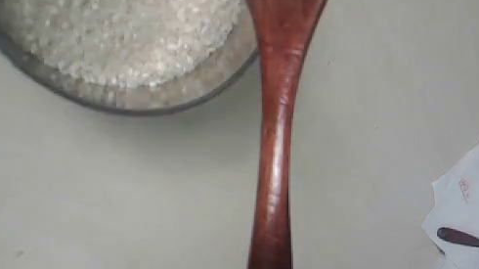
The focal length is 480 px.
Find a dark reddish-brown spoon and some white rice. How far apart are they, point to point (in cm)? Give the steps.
Dark reddish-brown spoon: pixel (284, 12), depth ≈ 10.9 cm
White rice: pixel (123, 36), depth ≈ 21.3 cm
Offset in the image plane ≈ 7.4 cm
Depth offset = 21.3 - 10.9 = 10.4 cm
Distance = √(offset in the image plane² + depth offset²) = √(7.4² + 10.4²) = 12.8 cm
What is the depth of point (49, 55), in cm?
19.7
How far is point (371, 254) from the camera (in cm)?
45.9
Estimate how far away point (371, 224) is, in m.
0.443
